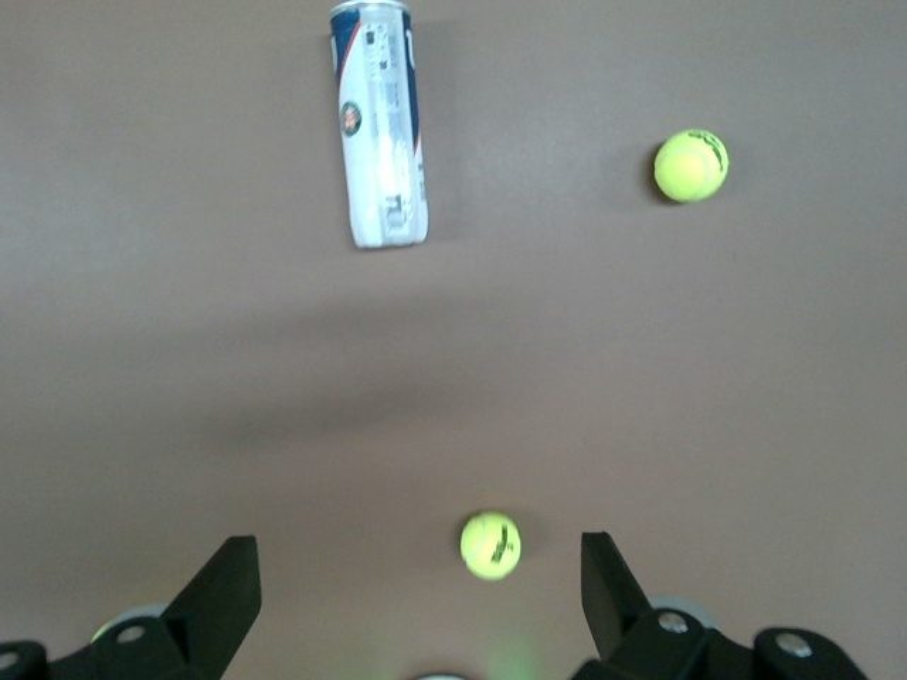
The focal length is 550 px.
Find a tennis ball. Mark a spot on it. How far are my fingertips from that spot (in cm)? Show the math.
Where the fingertips would meet: at (420, 541), depth ≈ 16.4 cm
Tennis ball: at (690, 162), depth ≈ 51.0 cm
Forward = object depth − fingertip depth = 51.0 − 16.4 = 34.6 cm
Right of the fingertips ≈ 23.0 cm
Down from the fingertips ≈ -22.8 cm
Distance = √(forward² + right² + down²) = √(34.6² + 23.0² + (-22.8)²) = 47.4 cm
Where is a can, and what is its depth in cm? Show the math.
Position in the image: (373, 29)
Opposite edges: (340, 126), (418, 119)
Span in pixels = √((418 − 340)² + (126 − 119)²) = 78 px
Actual span ≈ 7.2 cm
Distance from the camera = focal length × actual span ÷ span in pixels = 550 × 7.2 ÷ 78 = 50.8 cm
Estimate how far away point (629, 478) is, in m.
0.638
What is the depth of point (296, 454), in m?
0.633
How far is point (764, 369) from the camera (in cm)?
61.0
